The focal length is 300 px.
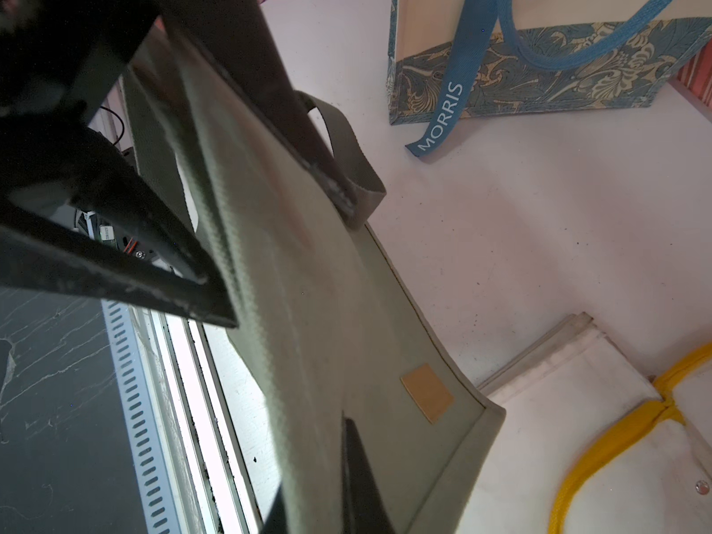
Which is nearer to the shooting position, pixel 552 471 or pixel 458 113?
pixel 552 471

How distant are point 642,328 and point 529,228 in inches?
6.10

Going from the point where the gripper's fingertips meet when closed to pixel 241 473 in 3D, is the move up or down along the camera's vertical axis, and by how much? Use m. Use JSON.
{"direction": "down", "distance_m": 0.183}

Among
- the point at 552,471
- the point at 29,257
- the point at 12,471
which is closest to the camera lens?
the point at 29,257

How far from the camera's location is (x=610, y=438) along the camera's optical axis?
329 mm

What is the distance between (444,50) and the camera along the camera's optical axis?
0.367 m

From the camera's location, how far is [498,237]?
0.407m

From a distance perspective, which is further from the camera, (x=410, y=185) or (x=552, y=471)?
(x=410, y=185)

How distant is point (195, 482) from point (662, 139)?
2.392ft

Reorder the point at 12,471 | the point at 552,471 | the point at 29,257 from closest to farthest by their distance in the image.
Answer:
the point at 29,257 < the point at 552,471 < the point at 12,471

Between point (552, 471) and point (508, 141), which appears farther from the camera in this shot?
point (508, 141)

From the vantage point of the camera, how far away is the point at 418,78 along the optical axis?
0.396 m

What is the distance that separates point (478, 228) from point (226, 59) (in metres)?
0.397

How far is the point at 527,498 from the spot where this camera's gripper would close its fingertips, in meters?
0.331

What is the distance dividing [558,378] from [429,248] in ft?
0.638

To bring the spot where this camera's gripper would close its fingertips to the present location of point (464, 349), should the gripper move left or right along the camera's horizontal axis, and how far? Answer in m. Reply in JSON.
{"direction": "right", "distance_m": 0.137}

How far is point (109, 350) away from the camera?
15.62 inches

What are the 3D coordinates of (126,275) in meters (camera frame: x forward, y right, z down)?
(0.070, -0.058, 0.002)

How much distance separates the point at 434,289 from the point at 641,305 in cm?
23.1

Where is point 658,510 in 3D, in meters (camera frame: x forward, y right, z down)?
(0.315, 0.290, 0.219)

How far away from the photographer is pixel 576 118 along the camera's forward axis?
448 mm

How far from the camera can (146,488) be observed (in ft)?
1.146

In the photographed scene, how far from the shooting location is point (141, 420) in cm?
37.0

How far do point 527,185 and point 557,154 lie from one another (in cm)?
6.2

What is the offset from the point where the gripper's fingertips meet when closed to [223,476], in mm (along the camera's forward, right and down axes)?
(258, -155, 189)

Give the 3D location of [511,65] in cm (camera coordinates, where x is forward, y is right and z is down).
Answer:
(39.0, 19.2, -23.4)

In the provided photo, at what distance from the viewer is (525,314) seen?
1.245 ft
